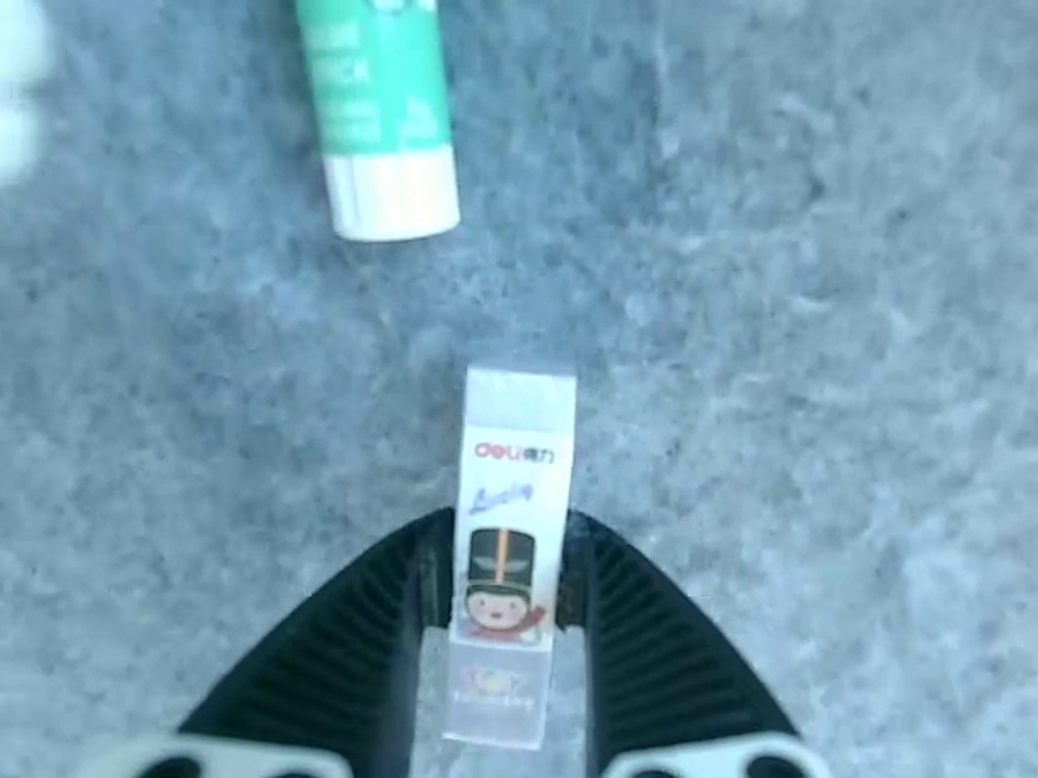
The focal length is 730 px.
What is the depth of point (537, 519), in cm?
11.8
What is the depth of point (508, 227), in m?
0.128
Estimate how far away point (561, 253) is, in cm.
13.0
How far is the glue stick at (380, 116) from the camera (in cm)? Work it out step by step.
Physical size ≈ 1.9 cm
Endpoints: (318, 124), (447, 108)
Apparent size = √((447 − 318)² + (124 − 108)²) = 130 px
Distance from the camera = focal length × physical size ÷ apparent size = 730 × 1.9 ÷ 130 = 10.7 cm
